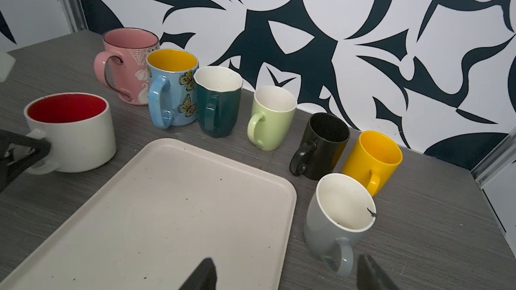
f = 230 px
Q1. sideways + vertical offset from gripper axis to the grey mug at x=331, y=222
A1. It's 5.1cm right and 11.8cm down.

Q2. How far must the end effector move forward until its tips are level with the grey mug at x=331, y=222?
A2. 13.4cm or so.

